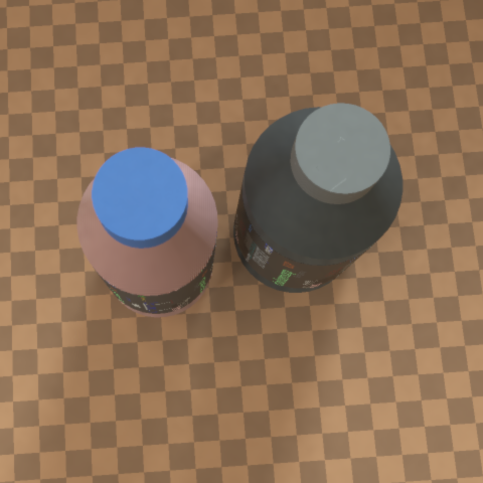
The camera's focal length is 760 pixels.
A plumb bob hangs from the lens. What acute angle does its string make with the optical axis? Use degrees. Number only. 12
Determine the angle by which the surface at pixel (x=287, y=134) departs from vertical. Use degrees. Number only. 33
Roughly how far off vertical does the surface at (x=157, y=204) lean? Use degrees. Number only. 90
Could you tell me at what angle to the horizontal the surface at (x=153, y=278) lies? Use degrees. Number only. 63
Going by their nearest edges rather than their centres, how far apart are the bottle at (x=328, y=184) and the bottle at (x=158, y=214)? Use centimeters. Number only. 1.1
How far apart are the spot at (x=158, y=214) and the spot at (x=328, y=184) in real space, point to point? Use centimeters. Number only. 5.4
